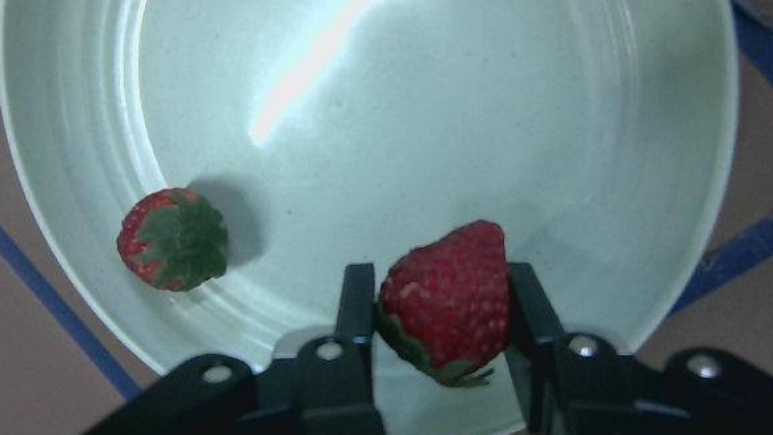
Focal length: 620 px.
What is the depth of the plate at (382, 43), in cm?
16.4
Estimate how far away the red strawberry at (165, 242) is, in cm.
17.2
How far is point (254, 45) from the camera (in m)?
0.18
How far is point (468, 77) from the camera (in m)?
0.17
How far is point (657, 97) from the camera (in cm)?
14.8
